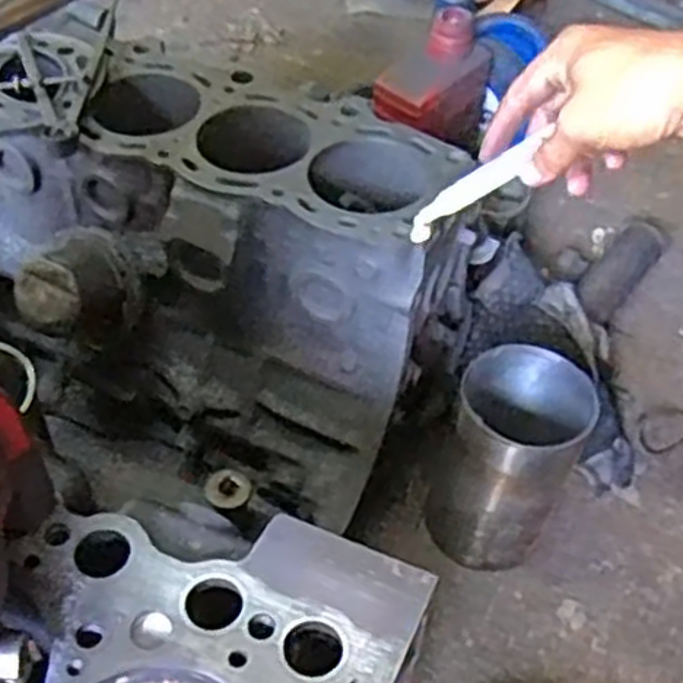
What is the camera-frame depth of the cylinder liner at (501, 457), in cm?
73.7
